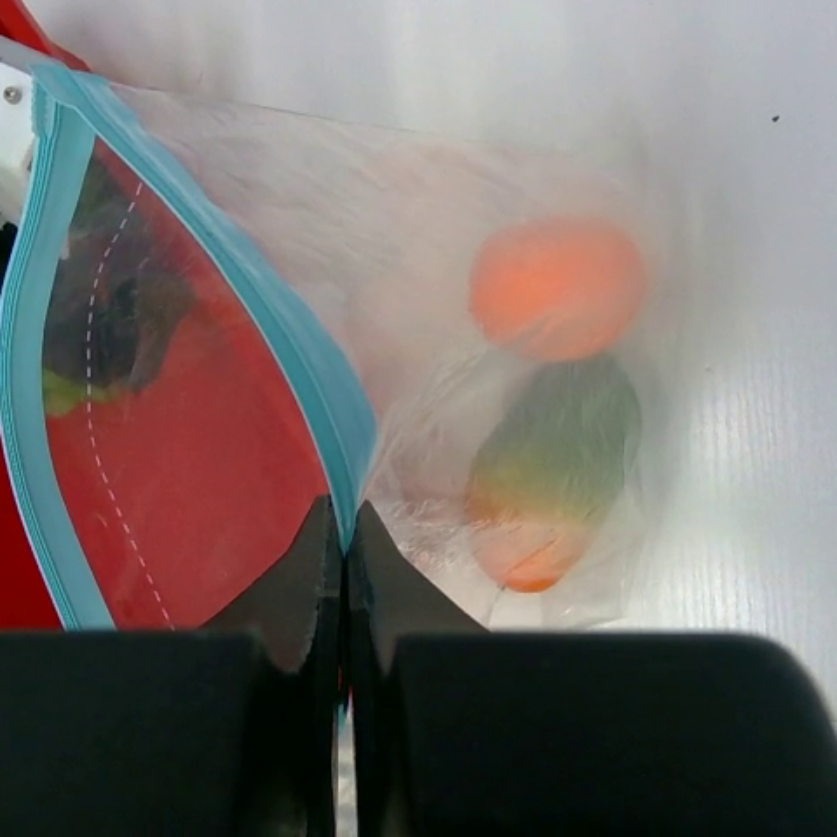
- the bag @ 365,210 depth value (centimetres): 38.8
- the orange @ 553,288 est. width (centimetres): 8.5
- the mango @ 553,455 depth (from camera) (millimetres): 338
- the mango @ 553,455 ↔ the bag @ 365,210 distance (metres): 0.173
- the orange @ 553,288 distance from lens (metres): 0.341
